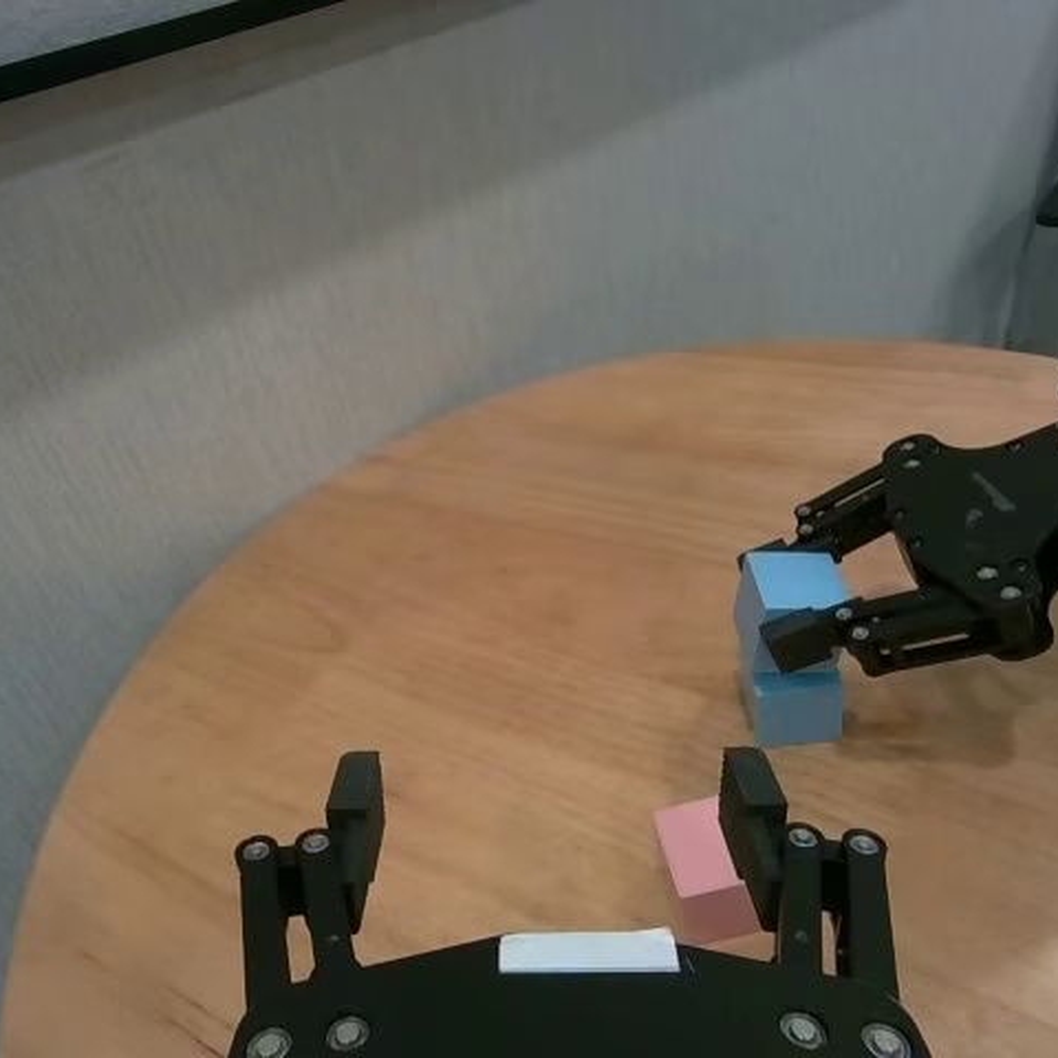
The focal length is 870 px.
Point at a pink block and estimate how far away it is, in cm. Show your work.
Position in the image: (715, 904)
Edge pixels: (688, 802), (722, 937)
Apparent size = √((722 - 688)² + (937 - 802)²) = 139 px
True size ≈ 4.0 cm
Distance from the camera = focal length × true size / apparent size = 870 × 4.0 / 139 = 25.0 cm
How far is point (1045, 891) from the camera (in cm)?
25.6
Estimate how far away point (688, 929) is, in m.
0.256
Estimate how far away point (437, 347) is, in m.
0.544
